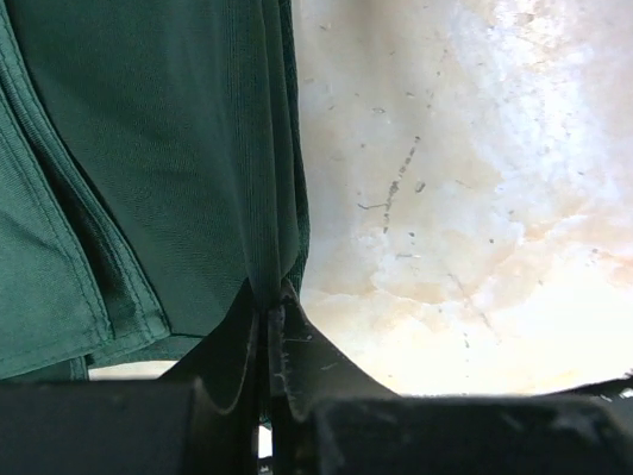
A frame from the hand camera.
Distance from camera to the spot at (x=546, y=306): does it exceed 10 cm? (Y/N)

Y

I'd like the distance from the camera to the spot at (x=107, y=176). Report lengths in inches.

Roughly 6.4 in from the viewpoint.

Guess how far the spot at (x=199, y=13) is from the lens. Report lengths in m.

That's 0.129 m.

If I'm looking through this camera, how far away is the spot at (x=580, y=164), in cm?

Close to 15.7 cm.

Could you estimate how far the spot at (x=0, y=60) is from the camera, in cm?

14.3 cm from the camera.

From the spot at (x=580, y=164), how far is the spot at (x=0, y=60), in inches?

Approximately 6.9 in.

